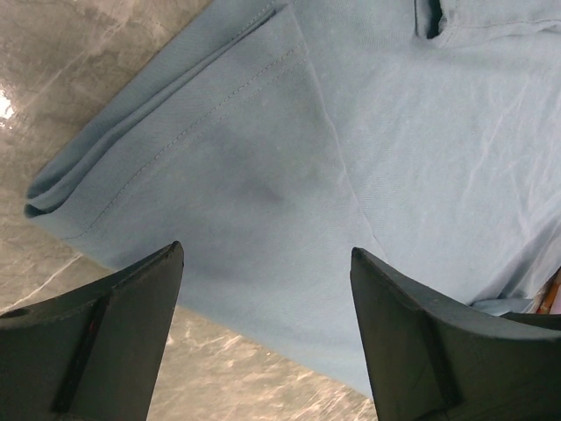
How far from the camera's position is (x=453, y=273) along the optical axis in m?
0.38

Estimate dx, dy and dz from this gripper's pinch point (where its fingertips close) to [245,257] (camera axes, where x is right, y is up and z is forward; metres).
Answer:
(-0.016, -0.011, 0.073)

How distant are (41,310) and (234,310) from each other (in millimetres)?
172

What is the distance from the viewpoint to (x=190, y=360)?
24.7cm

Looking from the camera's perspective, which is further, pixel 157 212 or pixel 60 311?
pixel 157 212

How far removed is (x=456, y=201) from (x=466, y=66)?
0.12 m

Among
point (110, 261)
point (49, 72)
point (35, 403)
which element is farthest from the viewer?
point (110, 261)

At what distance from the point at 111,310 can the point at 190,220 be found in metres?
0.10

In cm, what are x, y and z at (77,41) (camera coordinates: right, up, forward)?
(-7.6, 6.5, 12.8)

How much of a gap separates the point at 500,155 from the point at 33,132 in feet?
1.14

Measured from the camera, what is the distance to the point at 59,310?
78 mm

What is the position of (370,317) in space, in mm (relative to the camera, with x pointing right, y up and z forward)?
(32, -36, 119)

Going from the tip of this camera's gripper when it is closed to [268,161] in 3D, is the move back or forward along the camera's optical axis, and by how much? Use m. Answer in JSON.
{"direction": "forward", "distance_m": 0.046}

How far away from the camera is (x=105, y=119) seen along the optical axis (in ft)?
0.48

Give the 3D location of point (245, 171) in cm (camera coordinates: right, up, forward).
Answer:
(-1.9, 2.3, 19.1)

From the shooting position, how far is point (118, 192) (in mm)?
160

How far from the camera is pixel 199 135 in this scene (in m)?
0.17

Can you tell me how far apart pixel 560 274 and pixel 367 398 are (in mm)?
413

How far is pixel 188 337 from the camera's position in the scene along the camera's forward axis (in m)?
0.23

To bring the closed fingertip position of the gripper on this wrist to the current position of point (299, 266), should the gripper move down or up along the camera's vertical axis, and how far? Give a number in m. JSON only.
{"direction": "down", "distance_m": 0.021}

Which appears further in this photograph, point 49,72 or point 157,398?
point 157,398

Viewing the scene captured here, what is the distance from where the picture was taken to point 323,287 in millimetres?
279

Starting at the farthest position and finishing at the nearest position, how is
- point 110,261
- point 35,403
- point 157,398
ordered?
1. point 157,398
2. point 110,261
3. point 35,403

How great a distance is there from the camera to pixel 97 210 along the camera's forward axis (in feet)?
0.52

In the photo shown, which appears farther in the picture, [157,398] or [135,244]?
[157,398]

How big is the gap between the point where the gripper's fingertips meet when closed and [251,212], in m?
0.06

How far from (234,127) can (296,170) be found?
5.0cm
